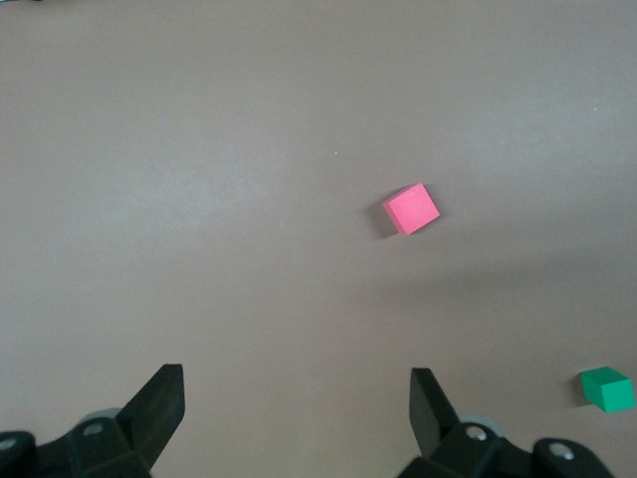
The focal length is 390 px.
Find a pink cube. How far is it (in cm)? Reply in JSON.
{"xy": [411, 209], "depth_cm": 59.0}
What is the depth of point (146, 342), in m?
0.67
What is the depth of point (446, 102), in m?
0.63
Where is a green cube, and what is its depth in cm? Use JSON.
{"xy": [606, 388], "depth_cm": 62.5}
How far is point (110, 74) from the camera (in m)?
0.63
